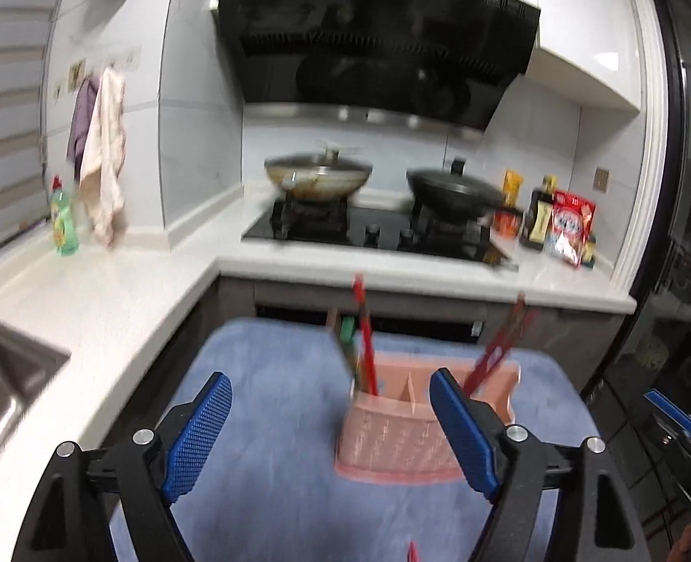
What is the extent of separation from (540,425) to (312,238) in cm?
65.3

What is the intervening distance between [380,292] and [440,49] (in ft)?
2.294

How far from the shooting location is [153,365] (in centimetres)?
40.4

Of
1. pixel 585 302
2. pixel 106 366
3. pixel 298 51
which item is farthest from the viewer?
pixel 298 51

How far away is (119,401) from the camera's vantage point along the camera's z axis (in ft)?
0.970

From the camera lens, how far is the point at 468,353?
0.530 m

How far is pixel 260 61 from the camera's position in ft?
2.518

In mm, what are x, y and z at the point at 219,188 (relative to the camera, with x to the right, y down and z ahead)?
(-414, -311, 917)

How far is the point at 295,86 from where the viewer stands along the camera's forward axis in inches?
34.14

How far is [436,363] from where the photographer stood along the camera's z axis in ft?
0.976

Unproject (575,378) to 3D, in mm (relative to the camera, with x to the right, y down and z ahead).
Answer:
(868, 352, 858)

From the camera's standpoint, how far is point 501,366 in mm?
294

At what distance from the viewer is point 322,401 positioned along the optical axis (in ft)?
1.311

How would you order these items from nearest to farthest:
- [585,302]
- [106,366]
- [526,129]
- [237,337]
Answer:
[106,366] → [237,337] → [585,302] → [526,129]

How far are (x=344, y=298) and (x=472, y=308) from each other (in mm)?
319

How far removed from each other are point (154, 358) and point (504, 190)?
1.284 m

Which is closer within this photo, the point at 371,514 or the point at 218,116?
the point at 371,514

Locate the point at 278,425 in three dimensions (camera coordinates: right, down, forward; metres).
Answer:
(-0.085, 0.185, 0.353)

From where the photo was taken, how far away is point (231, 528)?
22.0 cm

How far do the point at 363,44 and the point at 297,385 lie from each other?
2.945 ft

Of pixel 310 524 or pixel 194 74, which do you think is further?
pixel 194 74

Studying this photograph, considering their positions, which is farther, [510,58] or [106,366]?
[510,58]

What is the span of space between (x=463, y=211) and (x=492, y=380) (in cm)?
60.4
